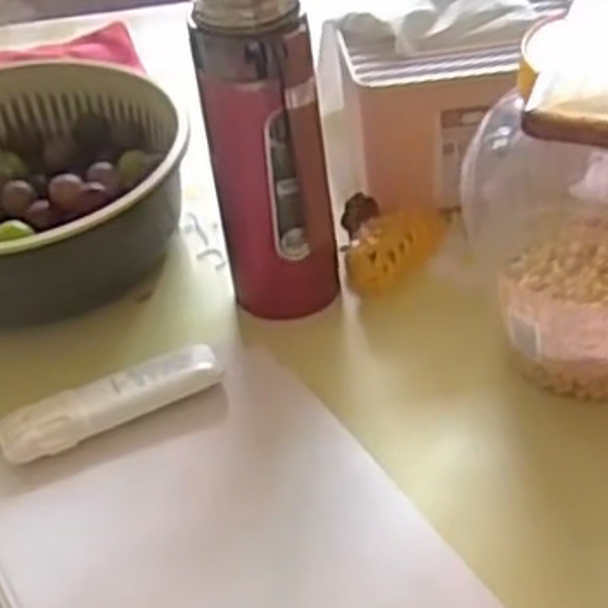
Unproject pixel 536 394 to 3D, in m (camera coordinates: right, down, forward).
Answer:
(0.133, 0.052, 0.582)

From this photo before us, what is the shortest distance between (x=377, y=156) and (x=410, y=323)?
0.392 feet

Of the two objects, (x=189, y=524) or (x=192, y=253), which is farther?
(x=192, y=253)

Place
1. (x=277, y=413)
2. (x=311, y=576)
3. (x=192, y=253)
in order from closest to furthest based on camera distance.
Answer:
(x=311, y=576)
(x=277, y=413)
(x=192, y=253)

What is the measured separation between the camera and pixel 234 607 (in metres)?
0.495

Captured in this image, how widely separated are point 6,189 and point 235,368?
0.236 metres

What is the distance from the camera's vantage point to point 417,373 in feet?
1.999

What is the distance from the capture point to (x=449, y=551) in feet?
1.646

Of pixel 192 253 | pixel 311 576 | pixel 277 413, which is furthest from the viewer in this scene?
pixel 192 253

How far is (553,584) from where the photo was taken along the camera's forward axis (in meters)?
0.489

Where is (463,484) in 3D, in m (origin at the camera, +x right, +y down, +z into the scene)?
(0.085, 0.096, 0.542)

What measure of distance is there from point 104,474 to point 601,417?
10.78 inches

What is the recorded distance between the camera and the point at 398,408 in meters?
0.589

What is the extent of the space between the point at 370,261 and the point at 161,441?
17.5 centimetres

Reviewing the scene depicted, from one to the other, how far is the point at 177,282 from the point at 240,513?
0.738 ft

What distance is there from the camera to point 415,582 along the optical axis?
1.616 ft

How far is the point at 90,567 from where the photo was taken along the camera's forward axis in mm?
516

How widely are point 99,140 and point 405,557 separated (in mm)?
419

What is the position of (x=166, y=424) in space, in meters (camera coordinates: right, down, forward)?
(-0.076, 0.068, 0.587)

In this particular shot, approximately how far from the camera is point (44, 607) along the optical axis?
0.500m

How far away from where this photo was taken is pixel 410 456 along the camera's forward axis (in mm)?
561

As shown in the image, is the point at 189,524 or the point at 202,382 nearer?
the point at 189,524

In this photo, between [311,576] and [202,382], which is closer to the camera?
[311,576]
